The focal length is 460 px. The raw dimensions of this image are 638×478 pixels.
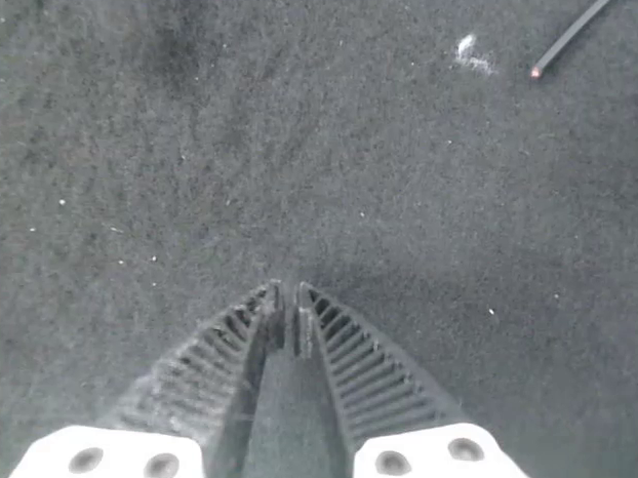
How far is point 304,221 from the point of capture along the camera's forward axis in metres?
0.13

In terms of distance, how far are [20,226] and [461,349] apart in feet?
0.42

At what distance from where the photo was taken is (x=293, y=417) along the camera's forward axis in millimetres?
127

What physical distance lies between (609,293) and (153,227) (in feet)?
0.42

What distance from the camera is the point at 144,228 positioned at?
0.13m

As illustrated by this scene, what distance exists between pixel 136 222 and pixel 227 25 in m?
0.06

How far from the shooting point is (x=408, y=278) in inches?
5.07

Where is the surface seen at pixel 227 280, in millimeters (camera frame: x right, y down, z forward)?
(-26, 12, 130)

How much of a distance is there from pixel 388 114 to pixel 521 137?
0.04 metres

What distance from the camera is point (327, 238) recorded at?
5.11 inches

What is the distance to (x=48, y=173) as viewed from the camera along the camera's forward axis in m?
0.13

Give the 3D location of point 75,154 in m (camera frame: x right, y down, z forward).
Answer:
(-0.069, -0.024, 0.132)

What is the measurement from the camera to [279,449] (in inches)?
5.00

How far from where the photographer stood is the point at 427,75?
0.13 m

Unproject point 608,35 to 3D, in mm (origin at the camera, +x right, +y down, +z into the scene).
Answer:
(88, -62, 141)

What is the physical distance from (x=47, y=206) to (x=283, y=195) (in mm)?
67

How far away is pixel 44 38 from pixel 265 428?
12.8cm

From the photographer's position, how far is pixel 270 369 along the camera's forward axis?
0.416ft
